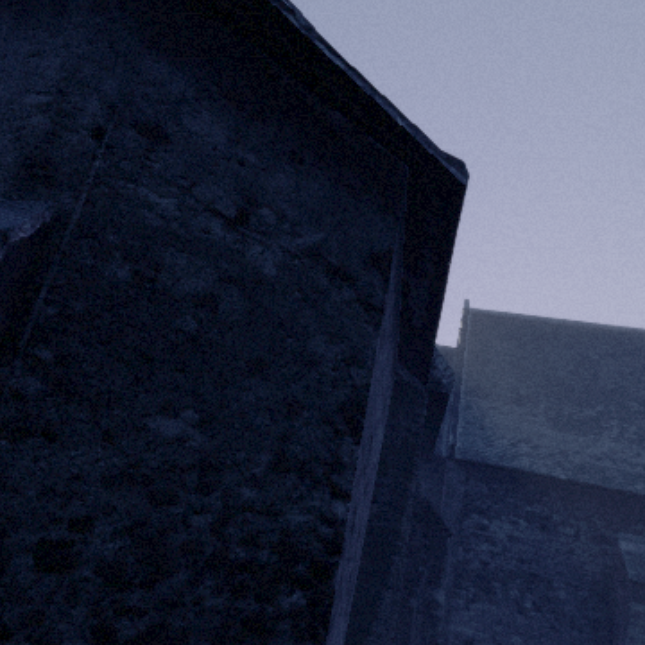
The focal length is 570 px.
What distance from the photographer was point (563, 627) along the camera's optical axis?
15099 millimetres

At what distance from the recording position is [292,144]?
5017 millimetres

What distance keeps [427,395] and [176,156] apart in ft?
26.6

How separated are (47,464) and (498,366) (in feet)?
60.3

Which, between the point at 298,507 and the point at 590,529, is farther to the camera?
the point at 590,529

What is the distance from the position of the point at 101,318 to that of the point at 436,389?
28.0 feet

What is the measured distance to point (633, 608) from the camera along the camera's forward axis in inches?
564

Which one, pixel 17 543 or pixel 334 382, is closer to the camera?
pixel 17 543

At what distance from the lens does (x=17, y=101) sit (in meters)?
3.64

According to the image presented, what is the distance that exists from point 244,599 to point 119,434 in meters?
1.51

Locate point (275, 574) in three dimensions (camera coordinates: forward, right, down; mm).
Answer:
(4203, -374, 1857)

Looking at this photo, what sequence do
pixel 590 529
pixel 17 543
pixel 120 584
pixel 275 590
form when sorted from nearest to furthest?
pixel 17 543 → pixel 120 584 → pixel 275 590 → pixel 590 529

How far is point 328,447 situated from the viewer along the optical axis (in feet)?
15.6

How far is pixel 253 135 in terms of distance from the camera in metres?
4.73

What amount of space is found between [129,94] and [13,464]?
8.76 ft

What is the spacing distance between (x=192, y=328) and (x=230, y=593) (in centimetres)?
188

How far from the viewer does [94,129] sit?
3757 mm

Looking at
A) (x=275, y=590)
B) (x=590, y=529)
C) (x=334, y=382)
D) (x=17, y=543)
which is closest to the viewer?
(x=17, y=543)

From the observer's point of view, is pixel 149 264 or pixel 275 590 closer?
pixel 149 264

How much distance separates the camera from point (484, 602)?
15.4m

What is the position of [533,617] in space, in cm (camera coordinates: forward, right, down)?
(1523, 509, 736)

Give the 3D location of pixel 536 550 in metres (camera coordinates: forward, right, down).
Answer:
(15.82, 5.37, 5.92)

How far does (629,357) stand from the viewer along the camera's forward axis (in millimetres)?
20548
